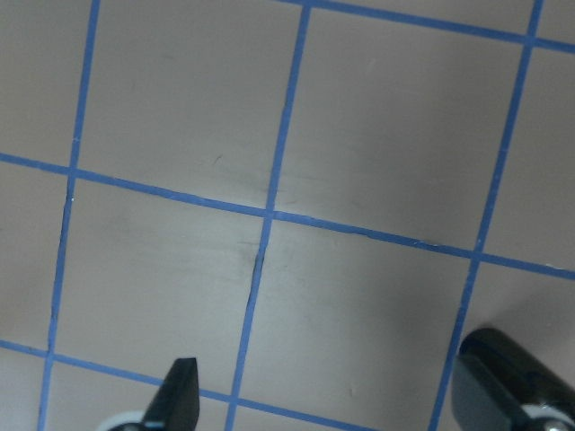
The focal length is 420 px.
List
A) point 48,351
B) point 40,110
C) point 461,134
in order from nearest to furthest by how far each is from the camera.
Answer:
point 461,134 < point 40,110 < point 48,351

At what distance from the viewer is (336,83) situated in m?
0.46

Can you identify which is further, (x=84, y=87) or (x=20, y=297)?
(x=20, y=297)

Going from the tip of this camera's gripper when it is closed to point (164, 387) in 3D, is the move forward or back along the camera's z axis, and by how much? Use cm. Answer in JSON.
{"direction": "back", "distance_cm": 3.7}

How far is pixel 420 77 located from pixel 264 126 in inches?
7.07

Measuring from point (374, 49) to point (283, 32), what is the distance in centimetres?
10.2

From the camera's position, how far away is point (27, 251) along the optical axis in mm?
512

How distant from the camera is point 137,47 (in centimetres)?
47.4

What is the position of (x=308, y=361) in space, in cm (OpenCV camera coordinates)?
(2.1, 17.6, 49.9)

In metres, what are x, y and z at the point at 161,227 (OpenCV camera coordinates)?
(-0.155, 0.015, 0.495)

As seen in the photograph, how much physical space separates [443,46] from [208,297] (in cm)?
38.9

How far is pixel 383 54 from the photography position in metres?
0.45

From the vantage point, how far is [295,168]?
475mm

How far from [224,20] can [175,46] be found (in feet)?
0.20

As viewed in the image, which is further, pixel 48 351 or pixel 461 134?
pixel 48 351

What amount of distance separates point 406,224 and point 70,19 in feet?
1.48

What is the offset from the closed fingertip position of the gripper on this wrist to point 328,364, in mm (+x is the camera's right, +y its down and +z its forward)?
(32, 120, 337)

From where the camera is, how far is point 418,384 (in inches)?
19.34

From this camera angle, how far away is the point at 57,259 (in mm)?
510

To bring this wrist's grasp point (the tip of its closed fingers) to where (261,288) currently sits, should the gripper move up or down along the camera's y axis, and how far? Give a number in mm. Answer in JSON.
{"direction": "down", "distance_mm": 29}

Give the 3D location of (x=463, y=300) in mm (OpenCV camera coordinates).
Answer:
(197, 98, 476)

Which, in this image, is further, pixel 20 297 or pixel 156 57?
pixel 20 297

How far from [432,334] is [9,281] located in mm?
522

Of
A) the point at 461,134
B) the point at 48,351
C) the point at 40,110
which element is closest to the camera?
the point at 461,134

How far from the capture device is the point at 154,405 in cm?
11.4

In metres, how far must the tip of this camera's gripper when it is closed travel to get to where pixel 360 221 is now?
0.33

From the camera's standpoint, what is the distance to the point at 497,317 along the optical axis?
47.5 cm
